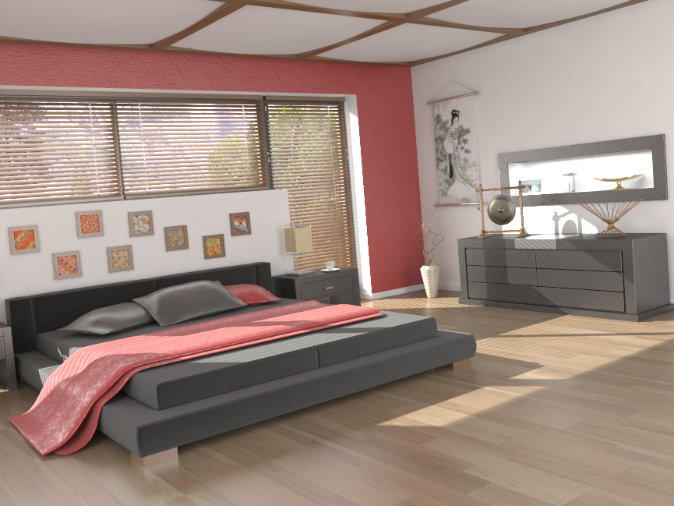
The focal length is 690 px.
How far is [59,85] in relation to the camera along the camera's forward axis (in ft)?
17.0

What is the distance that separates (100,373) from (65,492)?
0.81 metres

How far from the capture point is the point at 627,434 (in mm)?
2985

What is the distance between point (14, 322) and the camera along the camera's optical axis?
476cm

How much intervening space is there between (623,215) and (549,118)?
109 centimetres

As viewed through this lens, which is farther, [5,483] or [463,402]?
[463,402]

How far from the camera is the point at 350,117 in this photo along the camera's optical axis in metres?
7.09

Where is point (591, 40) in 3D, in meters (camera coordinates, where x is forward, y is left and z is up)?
(5.77, -2.12, 1.77)

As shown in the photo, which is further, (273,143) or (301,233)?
(273,143)

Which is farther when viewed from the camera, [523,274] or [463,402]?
[523,274]

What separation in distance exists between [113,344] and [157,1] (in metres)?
2.07

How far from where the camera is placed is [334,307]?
182 inches

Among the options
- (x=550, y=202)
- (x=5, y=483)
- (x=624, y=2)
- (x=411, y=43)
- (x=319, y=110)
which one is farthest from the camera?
(x=319, y=110)

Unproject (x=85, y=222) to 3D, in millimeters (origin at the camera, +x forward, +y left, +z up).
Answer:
(5231, 1923, 232)

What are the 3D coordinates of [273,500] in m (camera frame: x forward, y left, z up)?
(2.59, 0.24, -0.92)

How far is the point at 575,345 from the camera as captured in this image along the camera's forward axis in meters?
4.58

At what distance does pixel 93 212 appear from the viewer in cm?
526

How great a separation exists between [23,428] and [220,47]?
320 cm

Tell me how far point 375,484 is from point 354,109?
16.2 feet

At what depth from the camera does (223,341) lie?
3830 millimetres

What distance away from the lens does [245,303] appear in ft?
17.0

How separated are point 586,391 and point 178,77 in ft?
13.3

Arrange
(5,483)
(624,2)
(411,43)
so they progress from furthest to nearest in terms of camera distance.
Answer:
1. (411,43)
2. (624,2)
3. (5,483)
